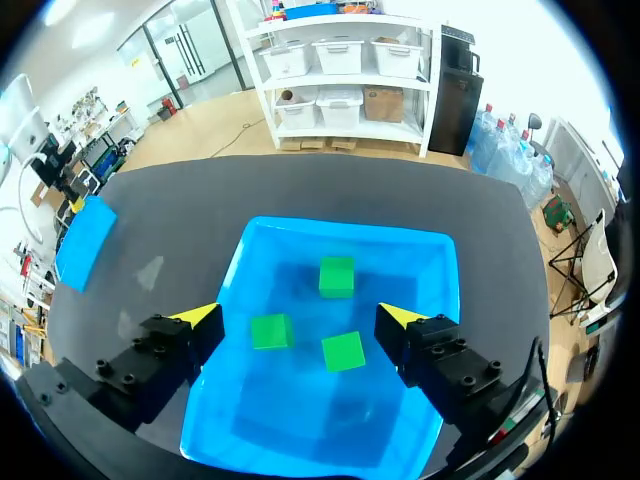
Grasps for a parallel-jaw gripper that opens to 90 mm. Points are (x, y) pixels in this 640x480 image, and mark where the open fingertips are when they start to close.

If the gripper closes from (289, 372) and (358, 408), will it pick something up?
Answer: No

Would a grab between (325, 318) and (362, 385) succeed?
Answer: Yes

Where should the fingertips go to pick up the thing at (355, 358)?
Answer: [[315, 357], [372, 345]]

